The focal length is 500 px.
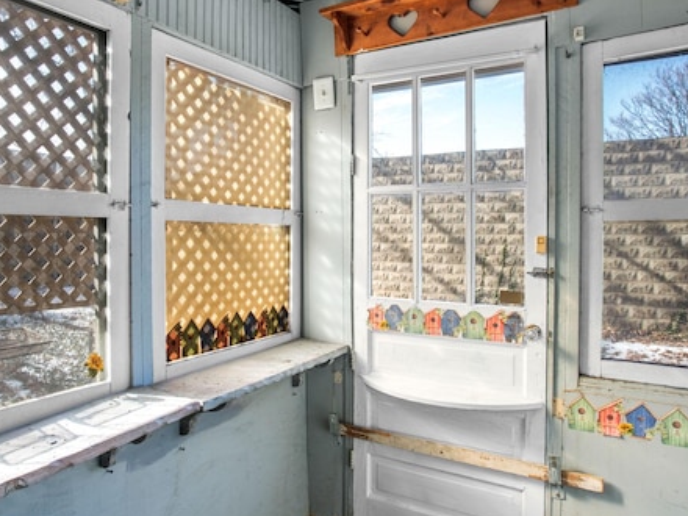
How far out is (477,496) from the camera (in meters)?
2.19

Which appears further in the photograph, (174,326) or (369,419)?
(369,419)

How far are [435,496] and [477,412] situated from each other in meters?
0.45

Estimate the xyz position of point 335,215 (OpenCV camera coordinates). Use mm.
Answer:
(-46, -215, 2449)

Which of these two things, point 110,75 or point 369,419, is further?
point 369,419

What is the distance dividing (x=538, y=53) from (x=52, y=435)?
213 centimetres

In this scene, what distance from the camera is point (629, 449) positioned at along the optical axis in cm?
194

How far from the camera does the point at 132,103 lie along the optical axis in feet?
5.42

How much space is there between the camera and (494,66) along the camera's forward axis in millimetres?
2078

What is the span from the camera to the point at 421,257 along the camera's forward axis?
7.39ft

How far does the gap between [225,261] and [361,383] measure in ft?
2.88

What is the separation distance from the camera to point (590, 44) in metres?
1.93

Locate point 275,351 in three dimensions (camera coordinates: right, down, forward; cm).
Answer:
(-32, 43, 231)

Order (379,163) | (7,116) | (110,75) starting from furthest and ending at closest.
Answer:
1. (379,163)
2. (110,75)
3. (7,116)

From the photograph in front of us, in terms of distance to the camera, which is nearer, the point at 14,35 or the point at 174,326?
the point at 14,35

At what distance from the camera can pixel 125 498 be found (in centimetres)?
165

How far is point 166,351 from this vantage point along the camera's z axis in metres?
1.83

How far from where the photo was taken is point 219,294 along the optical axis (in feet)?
6.86

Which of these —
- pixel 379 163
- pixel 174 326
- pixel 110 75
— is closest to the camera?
pixel 110 75

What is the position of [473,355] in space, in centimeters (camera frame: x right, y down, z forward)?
(54, 41, 217)

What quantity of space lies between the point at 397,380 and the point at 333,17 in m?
1.70

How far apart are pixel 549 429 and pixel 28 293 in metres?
1.93

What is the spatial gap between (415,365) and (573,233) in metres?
0.87
